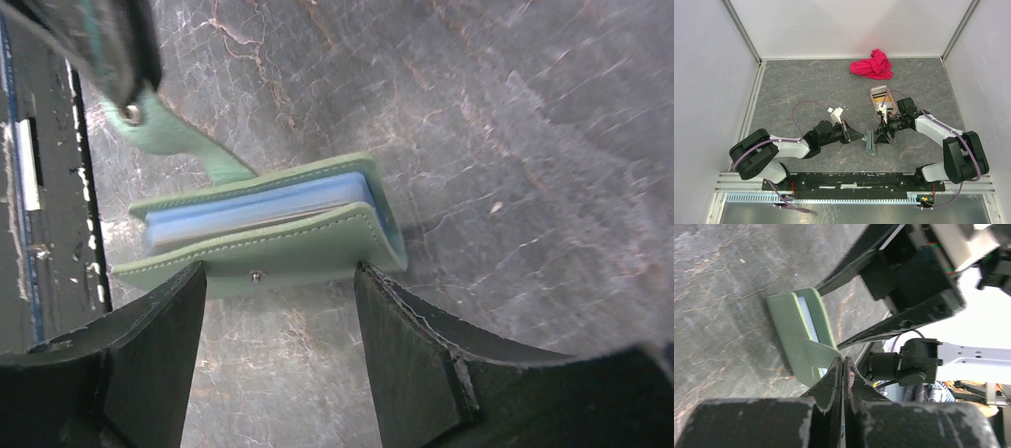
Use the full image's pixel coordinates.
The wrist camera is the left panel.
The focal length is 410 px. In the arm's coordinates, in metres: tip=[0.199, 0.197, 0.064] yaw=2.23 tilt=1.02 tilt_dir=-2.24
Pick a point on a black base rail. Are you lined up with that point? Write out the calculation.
Black base rail: at (20, 186)
Where the gripper would land if lowered straight down: (280, 271)
Error right in the picture ≈ -0.228 m
Error up in the picture ≈ 0.057 m
Picture right, in the arm's axes = (cos(yaw), sin(yaw)) = (cos(2.23), sin(2.23)) = (-0.612, 0.790)
Picture up, in the arm's axes = (-sin(yaw), cos(yaw)) = (-0.790, -0.612)
Move = error right · picture right + error up · picture up = -0.228 · (-0.612, 0.790) + 0.057 · (-0.790, -0.612) = (0.095, -0.215) m
Goal = tip + move = (0.199, 0.197) + (0.095, -0.215) = (0.294, -0.018) m
Distance to move = √(0.095² + (-0.215)²) = 0.235 m
Lined up (within 0.02 m)? 0.235 ≥ 0.02, so no
